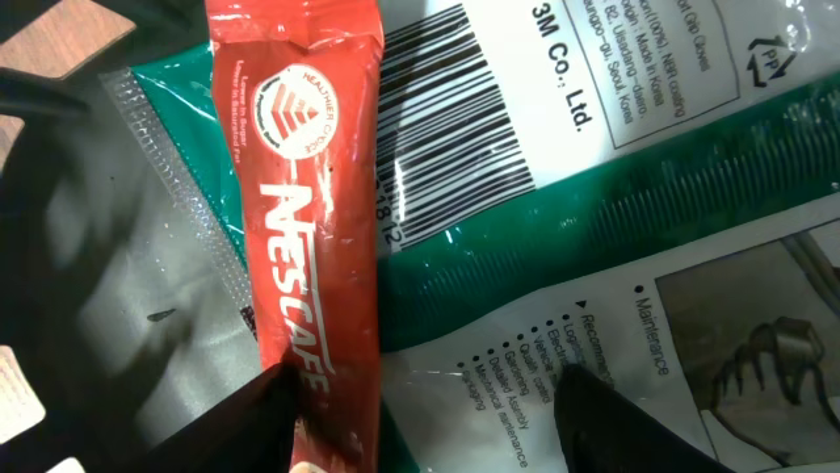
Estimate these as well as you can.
Prompt: If the image is revealed gradually from the bottom up, which of the barcode or the package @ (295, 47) appears last?
Response: the package

Prompt: If x runs from the photo's left edge rightward, is the barcode's x minus the package's x negative?
Response: no

Prompt: If this photo were mirrored left-to-right, would the barcode then appear to the left of the package?
Response: yes

